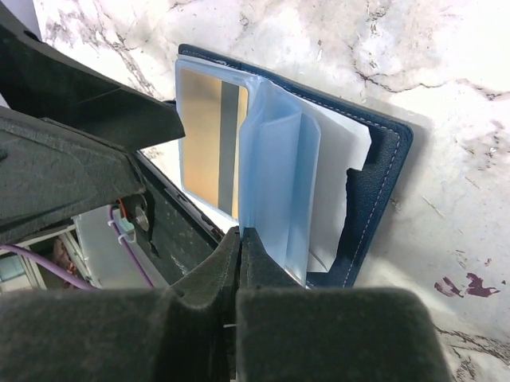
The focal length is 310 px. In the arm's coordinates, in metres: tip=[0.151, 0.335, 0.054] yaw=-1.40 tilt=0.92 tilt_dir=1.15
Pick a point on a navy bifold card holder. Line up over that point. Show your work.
Navy bifold card holder: pixel (370, 185)
Spot straight below the gripper: (301, 207)
Error right in the picture ≈ 0.041 m
Error up in the picture ≈ 0.027 m
Picture right, in the arm's axes = (cos(yaw), sin(yaw)) = (cos(-1.40), sin(-1.40)) = (0.170, -0.985)
Picture up, in the arm's axes = (-sin(yaw), cos(yaw)) = (0.985, 0.170)
Move = error right × picture right + error up × picture up = 0.041 × (0.170, -0.985) + 0.027 × (0.985, 0.170) = (0.034, -0.036) m
New position = tip + move = (0.151, 0.335) + (0.034, -0.036) = (0.185, 0.299) m
Distance to move = √(0.034² + (-0.036)²) = 0.050 m
Already lined up (within 0.02 m)? 0.050 ≥ 0.02, so no
